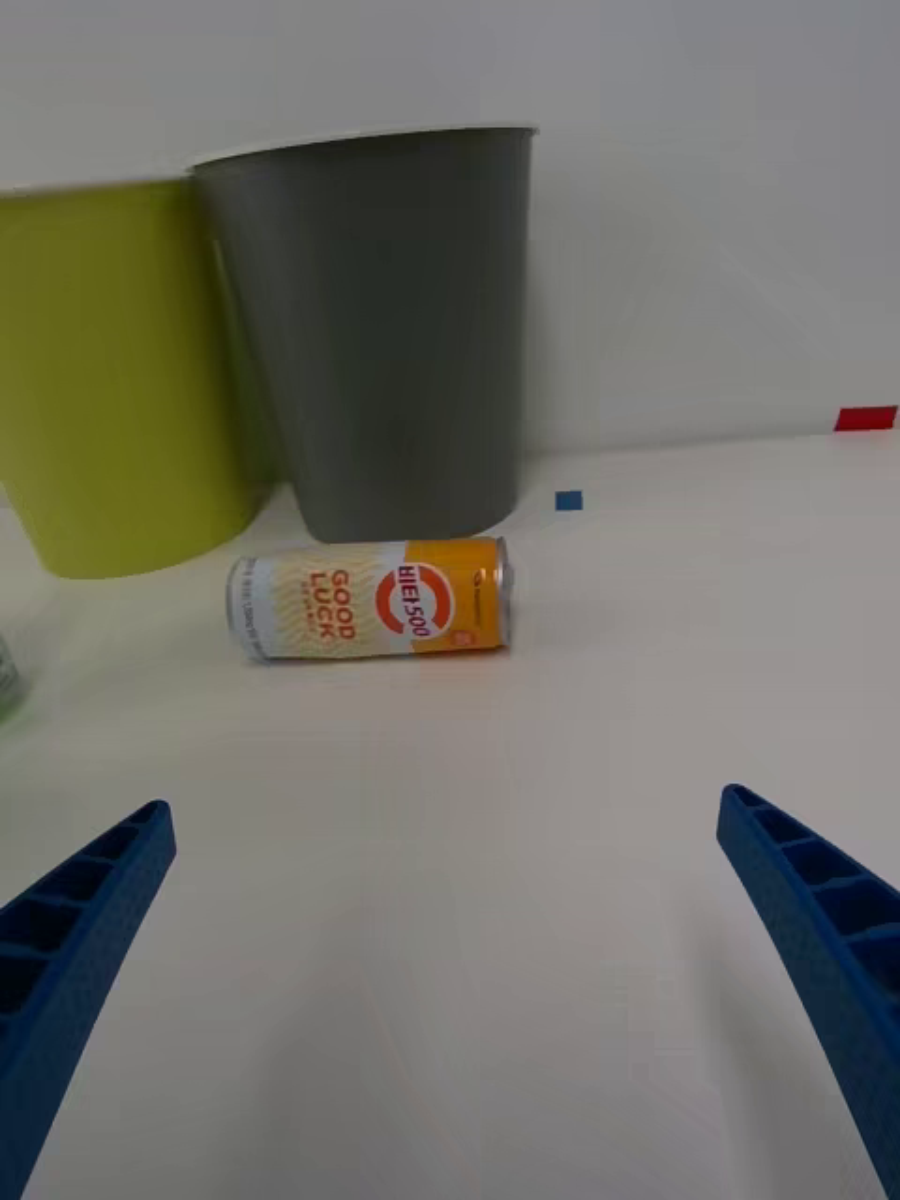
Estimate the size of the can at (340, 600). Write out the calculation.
Real size ~ 13.3 cm
Edges: (227, 606), (510, 593)
Size in pixels = sqrt((510 - 227)**2 + (606 - 593)**2) = 283 px
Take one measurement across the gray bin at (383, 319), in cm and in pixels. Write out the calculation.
Real size ~ 16.5 cm
Edges: (250, 346), (519, 329)
Size in pixels = sqrt((519 - 250)**2 + (346 - 329)**2) = 270 px
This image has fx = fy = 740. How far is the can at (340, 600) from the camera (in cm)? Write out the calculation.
Depth = focal length * real size / size in pixels = 740 * 13.3 / 283 = 34.8 cm
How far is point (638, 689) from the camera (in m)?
0.319
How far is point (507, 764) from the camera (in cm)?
28.7
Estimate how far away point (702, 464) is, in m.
0.557
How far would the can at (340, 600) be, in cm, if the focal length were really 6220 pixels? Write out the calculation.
Depth = focal length * real size / size in pixels = 6220 * 13.3 / 283 = 292.3 cm
